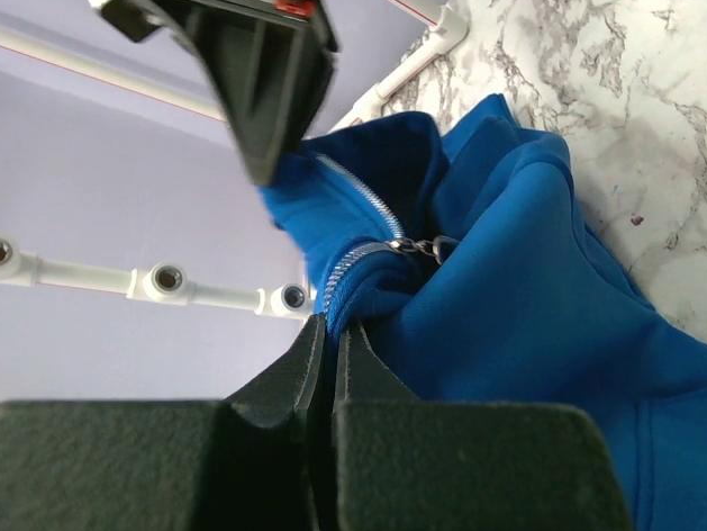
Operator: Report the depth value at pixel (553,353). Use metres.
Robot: Estimated at 0.218 m.
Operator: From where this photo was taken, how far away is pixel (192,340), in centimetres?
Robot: That's 72.9 cm.
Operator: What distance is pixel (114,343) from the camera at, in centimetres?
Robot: Its depth is about 66.1 cm.
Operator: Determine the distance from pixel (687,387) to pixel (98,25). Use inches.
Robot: I get 33.7 in.
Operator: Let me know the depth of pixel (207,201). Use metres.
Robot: Around 0.854 m.
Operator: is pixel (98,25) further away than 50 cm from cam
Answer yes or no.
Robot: Yes.
